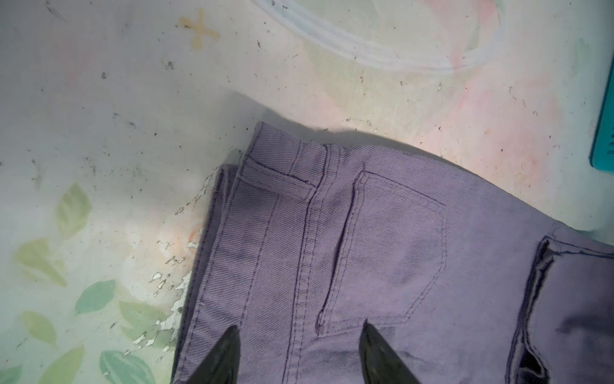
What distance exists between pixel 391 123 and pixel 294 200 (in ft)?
0.389

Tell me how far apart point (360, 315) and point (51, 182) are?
0.231 metres

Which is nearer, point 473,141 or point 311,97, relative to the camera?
point 311,97

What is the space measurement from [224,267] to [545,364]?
46.0 cm

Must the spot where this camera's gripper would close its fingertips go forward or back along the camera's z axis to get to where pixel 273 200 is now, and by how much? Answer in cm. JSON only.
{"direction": "forward", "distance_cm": 6.4}

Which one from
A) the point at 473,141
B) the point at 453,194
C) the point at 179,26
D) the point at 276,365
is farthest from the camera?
the point at 473,141

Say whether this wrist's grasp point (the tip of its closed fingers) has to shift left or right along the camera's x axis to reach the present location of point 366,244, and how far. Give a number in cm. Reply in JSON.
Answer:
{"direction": "right", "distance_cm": 5.6}

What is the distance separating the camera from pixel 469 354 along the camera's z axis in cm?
25.8

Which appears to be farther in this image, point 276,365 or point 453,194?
point 453,194

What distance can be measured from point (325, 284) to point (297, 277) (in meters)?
0.025

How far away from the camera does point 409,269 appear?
20.1 centimetres

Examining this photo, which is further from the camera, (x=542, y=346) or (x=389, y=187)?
(x=542, y=346)

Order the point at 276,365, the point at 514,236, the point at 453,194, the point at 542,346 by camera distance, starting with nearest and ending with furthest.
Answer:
the point at 276,365, the point at 453,194, the point at 514,236, the point at 542,346

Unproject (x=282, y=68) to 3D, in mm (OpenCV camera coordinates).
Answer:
(-14, -95, 161)

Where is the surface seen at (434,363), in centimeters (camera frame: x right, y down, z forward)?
(14.8, 16.4, 23.6)

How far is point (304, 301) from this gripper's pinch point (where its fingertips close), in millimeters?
75

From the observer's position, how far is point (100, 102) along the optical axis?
12.9cm

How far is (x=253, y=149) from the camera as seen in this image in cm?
15.0

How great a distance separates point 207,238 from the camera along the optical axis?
0.498 ft

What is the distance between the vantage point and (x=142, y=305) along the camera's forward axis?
15.1 centimetres

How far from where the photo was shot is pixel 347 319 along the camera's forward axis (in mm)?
182

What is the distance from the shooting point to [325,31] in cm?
16.8

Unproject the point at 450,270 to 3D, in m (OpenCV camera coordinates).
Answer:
(0.157, 0.065, 0.226)

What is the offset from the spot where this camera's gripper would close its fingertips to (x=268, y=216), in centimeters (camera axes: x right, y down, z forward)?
(-2.3, -4.2, 6.3)

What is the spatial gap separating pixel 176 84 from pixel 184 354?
169 mm

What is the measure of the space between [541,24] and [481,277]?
0.287m

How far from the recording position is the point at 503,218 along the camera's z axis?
25.6 centimetres
